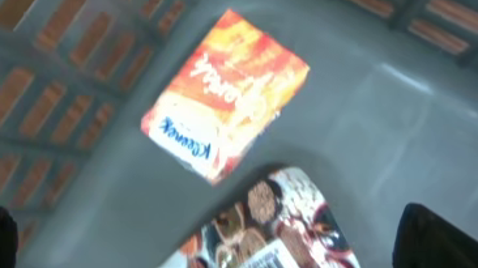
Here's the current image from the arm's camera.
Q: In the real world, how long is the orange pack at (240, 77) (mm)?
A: 75 mm.
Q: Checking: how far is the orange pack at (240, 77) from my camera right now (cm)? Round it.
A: 21 cm or so.
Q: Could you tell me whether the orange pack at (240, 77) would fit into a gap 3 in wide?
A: yes
